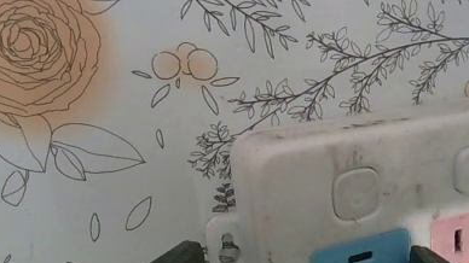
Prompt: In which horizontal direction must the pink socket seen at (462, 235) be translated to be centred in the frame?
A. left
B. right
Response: A.

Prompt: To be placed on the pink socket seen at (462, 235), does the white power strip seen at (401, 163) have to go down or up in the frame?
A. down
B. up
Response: A.

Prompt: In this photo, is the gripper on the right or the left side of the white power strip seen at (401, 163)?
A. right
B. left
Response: B.

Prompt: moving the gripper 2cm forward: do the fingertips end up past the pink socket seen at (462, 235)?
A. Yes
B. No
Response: A.

